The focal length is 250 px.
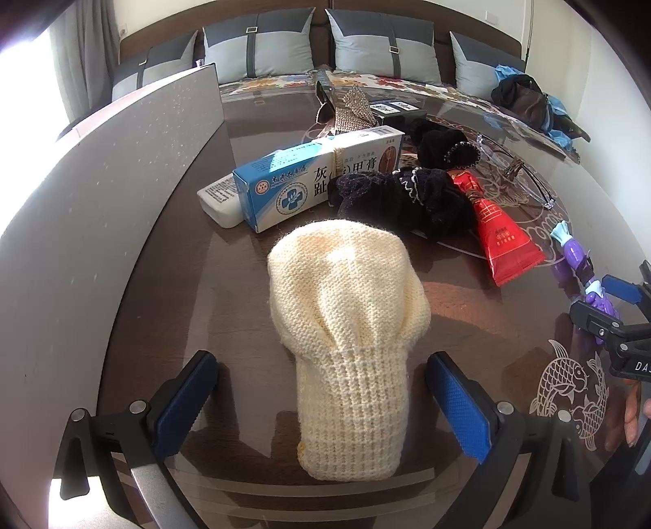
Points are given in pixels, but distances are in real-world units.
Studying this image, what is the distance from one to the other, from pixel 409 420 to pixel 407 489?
3.5 centimetres

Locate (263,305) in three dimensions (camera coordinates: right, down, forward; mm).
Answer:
(-30, 13, 134)

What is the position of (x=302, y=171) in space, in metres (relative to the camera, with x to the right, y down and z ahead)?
(-0.010, -0.068, 0.144)

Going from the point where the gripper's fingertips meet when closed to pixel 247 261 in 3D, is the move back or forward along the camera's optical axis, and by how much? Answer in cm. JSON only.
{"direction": "forward", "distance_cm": 2.1}

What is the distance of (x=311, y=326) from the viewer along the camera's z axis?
0.251ft

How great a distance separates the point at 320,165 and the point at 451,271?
0.108 metres

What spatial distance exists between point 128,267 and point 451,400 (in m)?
0.206

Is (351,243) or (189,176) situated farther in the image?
(189,176)

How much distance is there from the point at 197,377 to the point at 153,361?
4.9cm

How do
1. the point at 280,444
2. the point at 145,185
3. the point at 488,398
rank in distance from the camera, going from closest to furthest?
the point at 488,398 → the point at 280,444 → the point at 145,185

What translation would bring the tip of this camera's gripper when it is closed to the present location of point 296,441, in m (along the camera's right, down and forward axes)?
(-0.010, 0.036, -0.035)

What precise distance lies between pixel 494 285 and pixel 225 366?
172mm

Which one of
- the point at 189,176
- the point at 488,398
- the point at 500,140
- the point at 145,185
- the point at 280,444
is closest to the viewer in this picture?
the point at 488,398

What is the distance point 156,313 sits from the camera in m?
0.130

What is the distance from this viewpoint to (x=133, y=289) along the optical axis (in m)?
0.140

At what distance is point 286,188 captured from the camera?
14.5 cm

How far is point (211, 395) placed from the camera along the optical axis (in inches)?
4.17

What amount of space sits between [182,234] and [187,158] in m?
0.116

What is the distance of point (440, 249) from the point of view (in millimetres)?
156

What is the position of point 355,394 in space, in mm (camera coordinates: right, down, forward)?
(11, 35, 71)

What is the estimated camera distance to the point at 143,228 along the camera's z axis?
0.521 feet

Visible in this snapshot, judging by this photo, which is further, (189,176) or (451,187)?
(189,176)

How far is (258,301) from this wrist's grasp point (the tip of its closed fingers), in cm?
4.1

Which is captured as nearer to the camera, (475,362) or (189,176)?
(475,362)

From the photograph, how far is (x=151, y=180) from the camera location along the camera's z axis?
6.38 inches

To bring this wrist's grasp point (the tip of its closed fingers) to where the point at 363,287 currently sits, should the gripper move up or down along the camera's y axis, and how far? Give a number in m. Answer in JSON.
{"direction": "up", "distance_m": 0.033}

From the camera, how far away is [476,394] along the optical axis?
7.1cm
